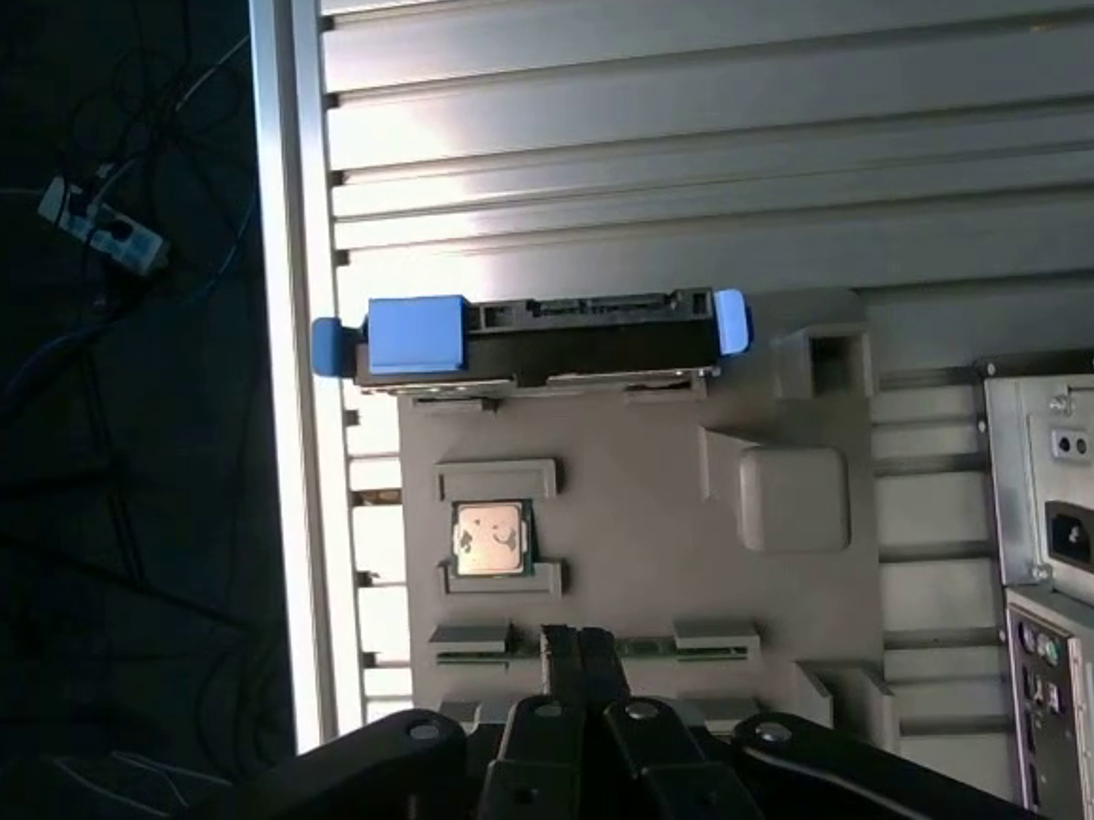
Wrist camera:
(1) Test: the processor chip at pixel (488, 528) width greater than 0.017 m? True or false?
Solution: True.
